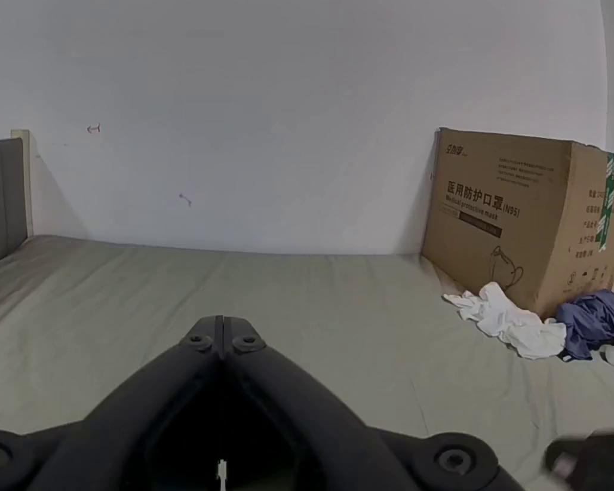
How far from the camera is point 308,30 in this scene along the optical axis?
97.3 cm

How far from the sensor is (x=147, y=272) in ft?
2.91

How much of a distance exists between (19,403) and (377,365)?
64.0 centimetres

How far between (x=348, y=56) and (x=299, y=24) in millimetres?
202

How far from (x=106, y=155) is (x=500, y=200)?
1267 mm

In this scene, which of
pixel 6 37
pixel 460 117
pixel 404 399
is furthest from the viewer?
pixel 460 117

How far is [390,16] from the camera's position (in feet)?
3.34

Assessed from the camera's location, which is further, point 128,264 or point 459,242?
point 459,242

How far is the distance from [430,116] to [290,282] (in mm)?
801

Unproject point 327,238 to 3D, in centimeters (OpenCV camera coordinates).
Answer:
(7.3, -2.6, 124.7)

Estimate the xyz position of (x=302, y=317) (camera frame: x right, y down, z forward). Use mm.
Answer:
(-6, 174, 817)

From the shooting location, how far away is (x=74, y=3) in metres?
0.73

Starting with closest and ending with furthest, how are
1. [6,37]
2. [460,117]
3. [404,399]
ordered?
[404,399] → [6,37] → [460,117]

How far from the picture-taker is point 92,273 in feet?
2.62

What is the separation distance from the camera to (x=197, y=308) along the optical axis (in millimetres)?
771

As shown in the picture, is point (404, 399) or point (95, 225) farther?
point (95, 225)

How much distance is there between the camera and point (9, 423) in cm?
32.3

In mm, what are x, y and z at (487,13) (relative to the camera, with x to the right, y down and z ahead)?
(836, -893, 1096)

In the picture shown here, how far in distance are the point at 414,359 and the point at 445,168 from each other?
0.78 metres

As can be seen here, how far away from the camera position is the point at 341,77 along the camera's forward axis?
1059 mm

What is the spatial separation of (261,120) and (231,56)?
0.777ft

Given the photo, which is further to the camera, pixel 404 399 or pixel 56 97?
pixel 56 97

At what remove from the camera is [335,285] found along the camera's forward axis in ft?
3.29
